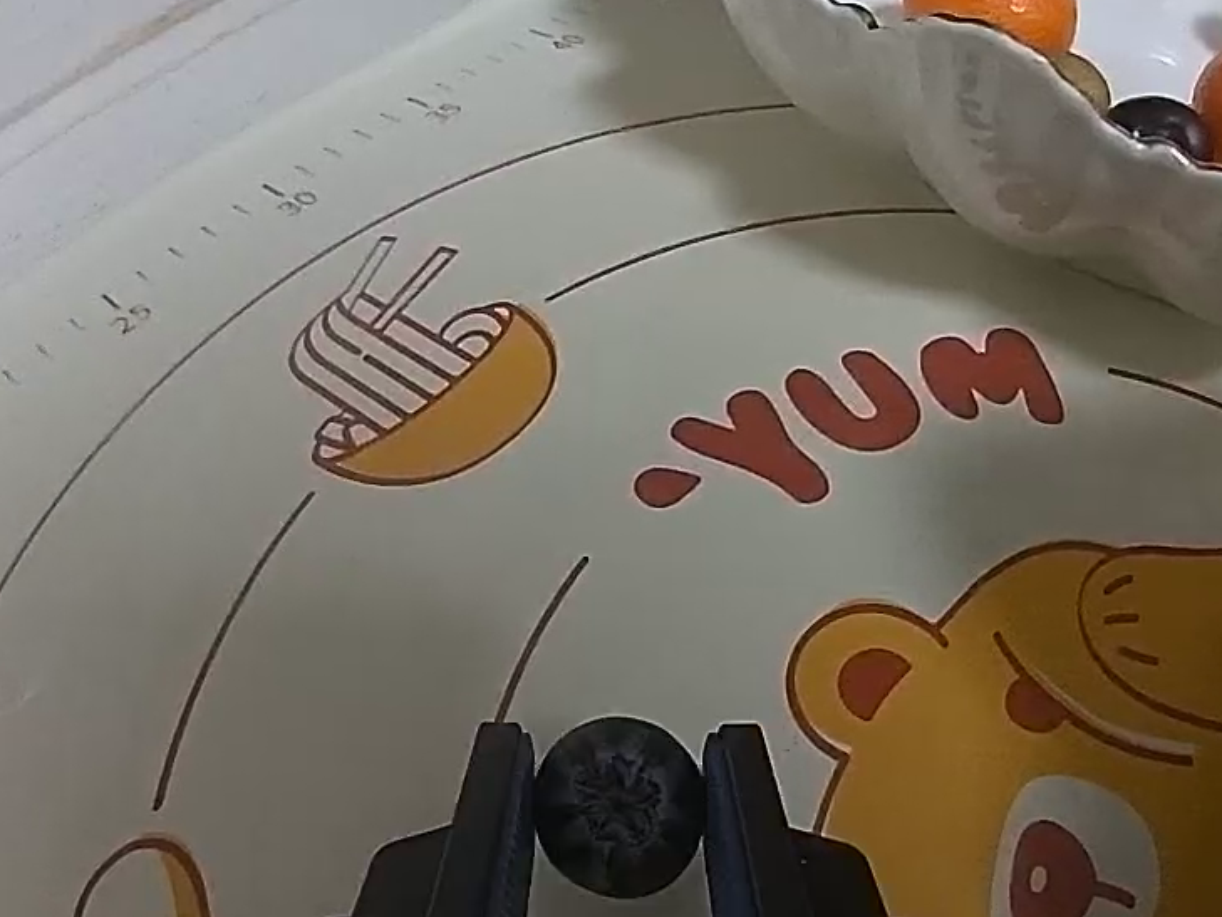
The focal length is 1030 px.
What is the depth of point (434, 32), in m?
0.288
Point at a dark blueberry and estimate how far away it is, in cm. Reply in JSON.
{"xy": [614, 805], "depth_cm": 11.3}
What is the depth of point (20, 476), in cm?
18.3
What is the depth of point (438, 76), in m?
0.270
